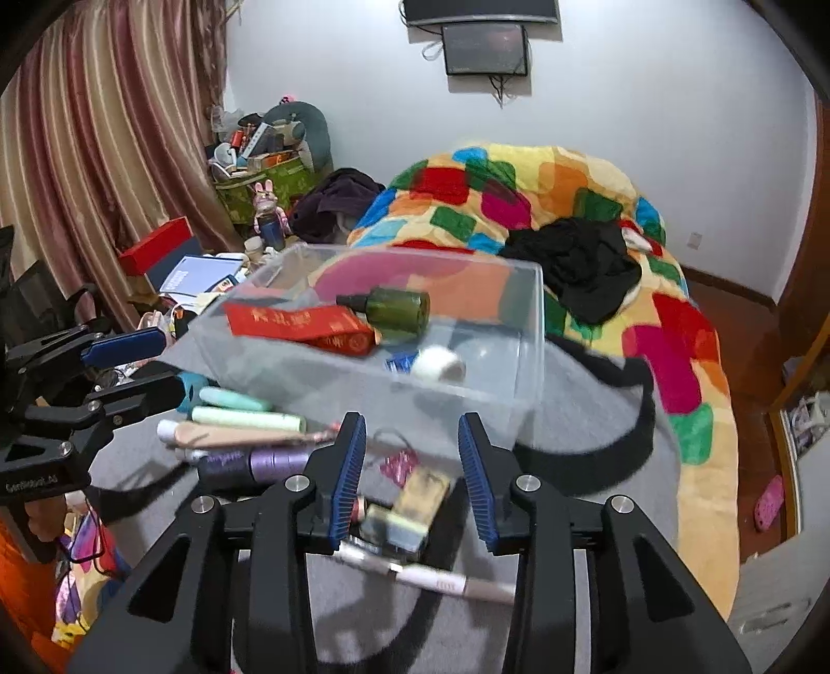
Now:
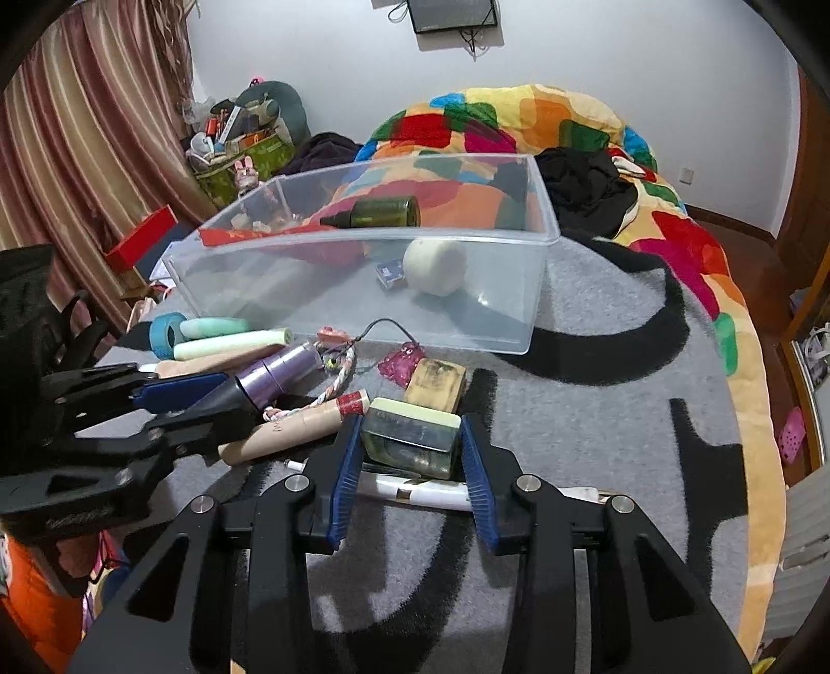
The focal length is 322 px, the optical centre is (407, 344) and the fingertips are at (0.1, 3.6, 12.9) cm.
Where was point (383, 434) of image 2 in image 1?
[375, 534]
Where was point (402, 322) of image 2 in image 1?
[403, 431]
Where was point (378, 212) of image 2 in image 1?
[392, 301]
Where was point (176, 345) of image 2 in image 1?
[195, 407]
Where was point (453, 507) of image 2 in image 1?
[428, 586]
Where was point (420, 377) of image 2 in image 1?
[413, 483]
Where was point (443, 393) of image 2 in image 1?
[429, 502]
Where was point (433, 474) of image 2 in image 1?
[416, 559]
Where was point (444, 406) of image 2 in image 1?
[428, 512]
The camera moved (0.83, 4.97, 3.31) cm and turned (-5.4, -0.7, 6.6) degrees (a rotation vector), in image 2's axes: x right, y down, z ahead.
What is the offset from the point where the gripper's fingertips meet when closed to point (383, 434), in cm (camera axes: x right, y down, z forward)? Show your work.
Match in image 1: (375, 534)
Lens distortion: too large to triangulate
Depth by eye ≈ 11.2 cm
Right of the camera = (x - centre x) × depth / focal length = (383 - 407) × 11.2 / 322 = -0.8 cm
Down from the camera = (y - centre y) × depth / focal length = (434 - 344) × 11.2 / 322 = 3.1 cm
From the fingertips = (right, down, depth) - fingertips = (-0.8, 3.1, 11.2) - (0.1, 3.6, 12.9) = (-0.9, -0.5, -1.7) cm
Between the fingers? yes
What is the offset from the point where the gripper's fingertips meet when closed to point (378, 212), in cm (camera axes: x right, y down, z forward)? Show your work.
Match in image 1: (392, 301)
Lens distortion: too large to triangulate
Depth by eye ≈ 25.6 cm
Right of the camera ≈ -2.5 cm
Down from the camera ≈ -11.2 cm
From the fingertips = (right, down, depth) - fingertips = (-2.5, -11.2, 25.6) - (0.1, 3.6, 12.9) = (-2.6, -14.8, 12.7) cm
Between the fingers? no
